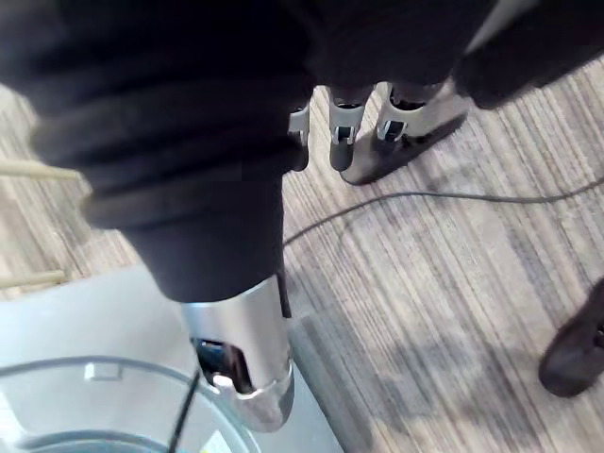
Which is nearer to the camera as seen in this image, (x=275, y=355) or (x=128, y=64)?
(x=128, y=64)

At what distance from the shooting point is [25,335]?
247 mm

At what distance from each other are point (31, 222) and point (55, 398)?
2.407ft

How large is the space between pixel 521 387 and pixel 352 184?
15.45 inches

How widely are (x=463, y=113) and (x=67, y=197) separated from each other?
33.07 inches

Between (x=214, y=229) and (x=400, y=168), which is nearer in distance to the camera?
(x=214, y=229)

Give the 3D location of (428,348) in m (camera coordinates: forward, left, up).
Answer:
(0.445, -0.210, -0.173)

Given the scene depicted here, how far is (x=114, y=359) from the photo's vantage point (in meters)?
0.292

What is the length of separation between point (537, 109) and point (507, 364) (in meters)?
0.362

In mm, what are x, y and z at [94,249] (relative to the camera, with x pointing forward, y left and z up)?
(679, 473, -29)

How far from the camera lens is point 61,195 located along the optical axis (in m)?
0.694

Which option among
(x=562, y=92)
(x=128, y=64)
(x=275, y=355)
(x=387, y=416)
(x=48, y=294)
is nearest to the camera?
(x=128, y=64)

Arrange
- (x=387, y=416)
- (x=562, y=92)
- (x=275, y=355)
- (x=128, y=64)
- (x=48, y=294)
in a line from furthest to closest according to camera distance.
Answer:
(x=387, y=416)
(x=562, y=92)
(x=48, y=294)
(x=275, y=355)
(x=128, y=64)

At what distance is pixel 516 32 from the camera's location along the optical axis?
0.080 m

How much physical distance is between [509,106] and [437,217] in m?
0.173

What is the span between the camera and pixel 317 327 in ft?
1.632

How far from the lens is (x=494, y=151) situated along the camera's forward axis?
39.7 cm

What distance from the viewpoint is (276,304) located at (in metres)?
0.065

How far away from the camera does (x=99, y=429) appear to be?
251 mm

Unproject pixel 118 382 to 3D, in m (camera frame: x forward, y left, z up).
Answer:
(0.283, 0.174, -0.144)

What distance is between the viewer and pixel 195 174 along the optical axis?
0.046 meters

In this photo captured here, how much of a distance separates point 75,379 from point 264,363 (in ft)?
0.945

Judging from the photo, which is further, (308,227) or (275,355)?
(308,227)
